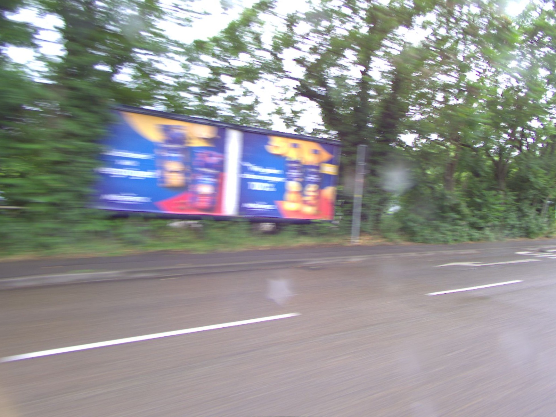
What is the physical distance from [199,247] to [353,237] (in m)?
5.45

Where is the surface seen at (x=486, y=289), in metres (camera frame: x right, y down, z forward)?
(4.04, 1.51, 6.50)

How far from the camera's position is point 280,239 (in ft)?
34.9

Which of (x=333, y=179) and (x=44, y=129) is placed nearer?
(x=44, y=129)

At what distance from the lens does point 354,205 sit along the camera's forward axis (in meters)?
11.5

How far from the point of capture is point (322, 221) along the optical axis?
1161cm

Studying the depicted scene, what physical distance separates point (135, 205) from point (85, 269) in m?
3.14

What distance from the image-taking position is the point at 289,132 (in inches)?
442

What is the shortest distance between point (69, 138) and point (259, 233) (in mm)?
5989

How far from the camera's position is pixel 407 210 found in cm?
1439

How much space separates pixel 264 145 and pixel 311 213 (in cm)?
277

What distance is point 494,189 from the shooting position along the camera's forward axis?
16.3 meters

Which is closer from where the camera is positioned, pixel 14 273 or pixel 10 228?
pixel 14 273

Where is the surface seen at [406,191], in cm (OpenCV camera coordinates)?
(551, -68, 1455)

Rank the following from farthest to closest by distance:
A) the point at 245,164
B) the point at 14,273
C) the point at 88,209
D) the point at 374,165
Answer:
the point at 374,165
the point at 245,164
the point at 88,209
the point at 14,273

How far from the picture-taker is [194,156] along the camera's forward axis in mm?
10024

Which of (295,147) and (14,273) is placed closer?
(14,273)

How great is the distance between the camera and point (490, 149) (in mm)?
16199

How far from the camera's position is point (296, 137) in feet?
37.2

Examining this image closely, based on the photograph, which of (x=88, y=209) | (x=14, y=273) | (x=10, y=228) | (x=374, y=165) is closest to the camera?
(x=14, y=273)

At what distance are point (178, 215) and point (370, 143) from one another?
6723 mm

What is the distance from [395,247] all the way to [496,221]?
7.82m

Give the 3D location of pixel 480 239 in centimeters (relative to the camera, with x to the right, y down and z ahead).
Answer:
(865, 127, 1435)
